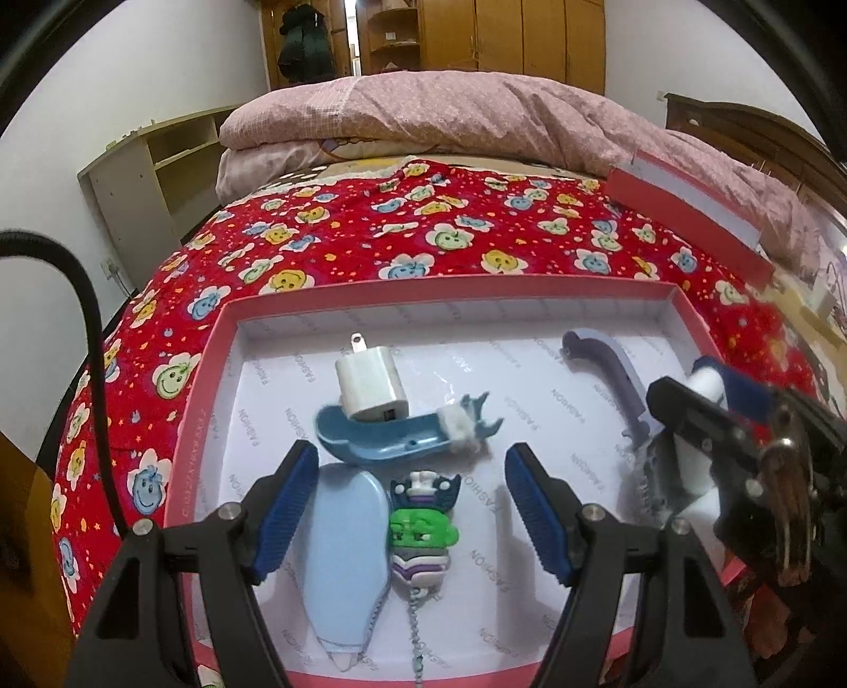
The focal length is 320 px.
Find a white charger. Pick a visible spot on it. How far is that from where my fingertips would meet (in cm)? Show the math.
Where the fingertips would meet: pixel (409, 446), depth ≈ 13.1 cm
White charger: pixel (371, 384), depth ≈ 13.1 cm
Ahead = object depth - fingertip depth = 13.1 - 13.1 = 0.0 cm
Right of the fingertips ≈ -1.5 cm
Down from the fingertips ≈ -2.6 cm
Distance = √(ahead² + right² + down²) = √(0.0² + (-1.5)² + (-2.6)²) = 3.0 cm
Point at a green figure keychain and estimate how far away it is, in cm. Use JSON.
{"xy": [424, 535], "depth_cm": 10.2}
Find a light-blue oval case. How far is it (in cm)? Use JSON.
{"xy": [347, 556], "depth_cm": 10.1}
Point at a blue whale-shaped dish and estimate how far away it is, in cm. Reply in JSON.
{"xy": [392, 440], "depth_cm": 12.8}
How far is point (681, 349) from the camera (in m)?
0.16
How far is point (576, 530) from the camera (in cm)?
6.8
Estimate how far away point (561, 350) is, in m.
0.17
